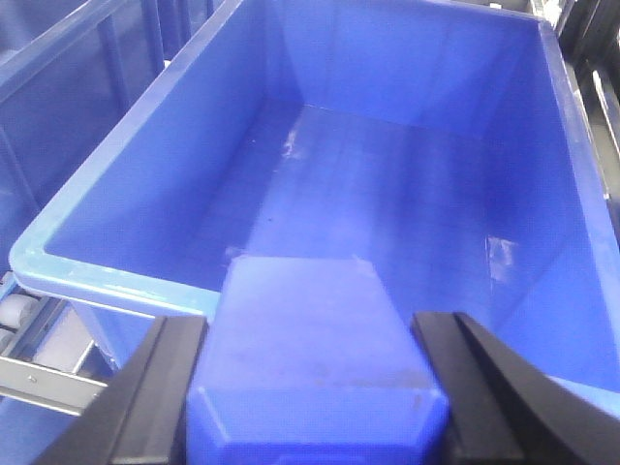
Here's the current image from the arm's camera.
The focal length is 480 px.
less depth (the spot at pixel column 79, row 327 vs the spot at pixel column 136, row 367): The spot at pixel column 136, row 367.
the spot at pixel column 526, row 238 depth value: 0.43 metres.
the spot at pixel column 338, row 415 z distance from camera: 0.07 metres.
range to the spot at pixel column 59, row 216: 0.29 metres.
